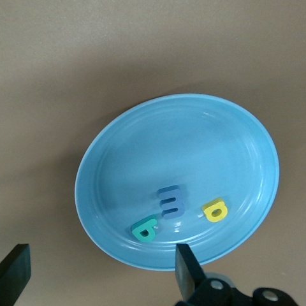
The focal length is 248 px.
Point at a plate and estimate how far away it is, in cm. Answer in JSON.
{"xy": [181, 140], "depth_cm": 23.7}
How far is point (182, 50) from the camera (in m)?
0.21
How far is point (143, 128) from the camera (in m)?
0.23
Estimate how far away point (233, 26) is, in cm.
20.4
